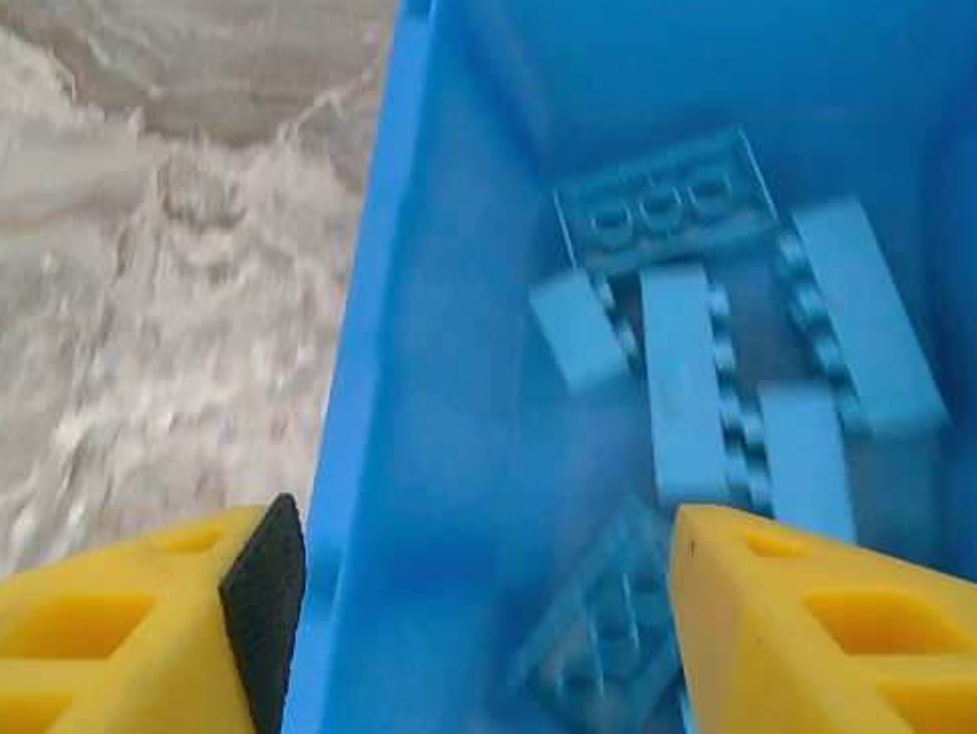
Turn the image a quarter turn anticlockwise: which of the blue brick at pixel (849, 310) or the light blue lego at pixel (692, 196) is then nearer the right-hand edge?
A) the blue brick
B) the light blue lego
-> A) the blue brick
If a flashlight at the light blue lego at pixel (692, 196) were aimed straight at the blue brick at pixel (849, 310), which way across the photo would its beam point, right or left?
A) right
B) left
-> A) right
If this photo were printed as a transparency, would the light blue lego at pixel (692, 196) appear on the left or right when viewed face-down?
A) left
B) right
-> A) left
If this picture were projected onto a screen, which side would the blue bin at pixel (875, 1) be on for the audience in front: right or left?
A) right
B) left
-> A) right
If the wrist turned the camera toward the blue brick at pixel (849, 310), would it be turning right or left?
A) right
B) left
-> A) right
